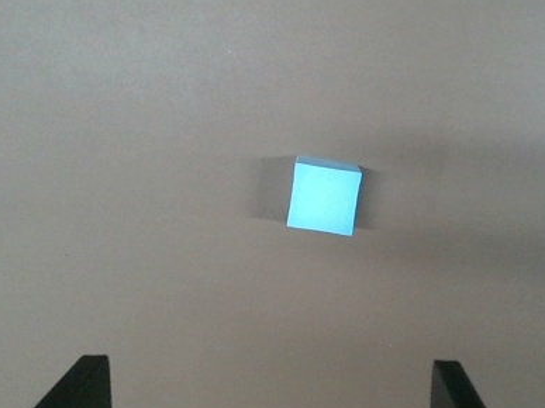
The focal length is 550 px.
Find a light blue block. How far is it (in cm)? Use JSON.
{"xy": [324, 185], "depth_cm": 49.7}
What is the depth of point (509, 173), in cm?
55.0
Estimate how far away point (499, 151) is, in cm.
54.6
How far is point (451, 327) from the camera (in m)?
0.577
